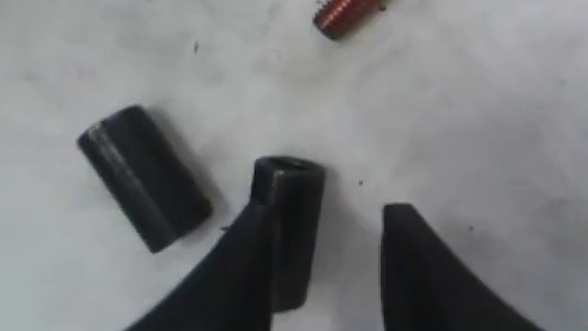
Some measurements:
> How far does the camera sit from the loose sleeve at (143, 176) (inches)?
5.4 in
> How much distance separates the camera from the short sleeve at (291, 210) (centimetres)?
13.6 cm
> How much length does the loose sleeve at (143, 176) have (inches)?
1.3 in
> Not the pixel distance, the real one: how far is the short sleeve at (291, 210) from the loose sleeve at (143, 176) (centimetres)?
3.6 cm
